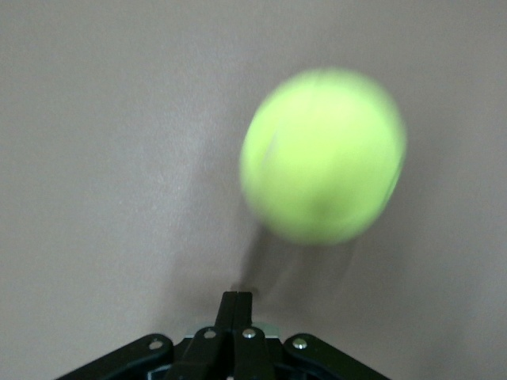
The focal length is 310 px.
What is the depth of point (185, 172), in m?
0.16
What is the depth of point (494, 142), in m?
0.16
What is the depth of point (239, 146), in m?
0.16
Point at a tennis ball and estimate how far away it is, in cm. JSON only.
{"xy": [322, 150], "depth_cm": 15.1}
